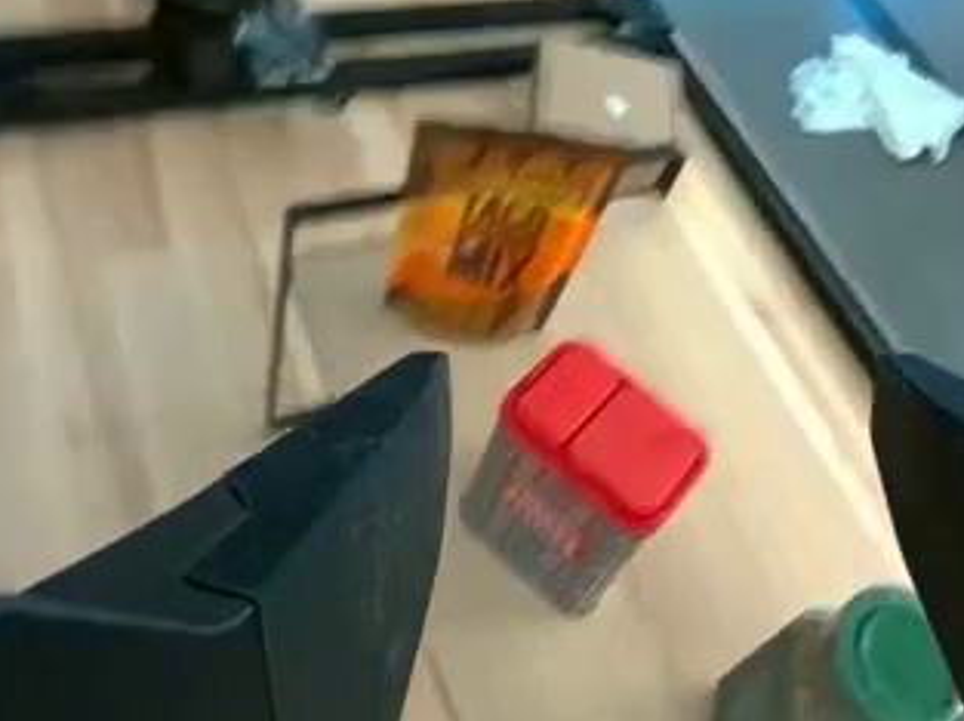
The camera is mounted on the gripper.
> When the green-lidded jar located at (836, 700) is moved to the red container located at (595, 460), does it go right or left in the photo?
left
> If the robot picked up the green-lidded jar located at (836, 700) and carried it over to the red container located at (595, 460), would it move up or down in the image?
up
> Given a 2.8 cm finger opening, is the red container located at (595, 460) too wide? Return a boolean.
true
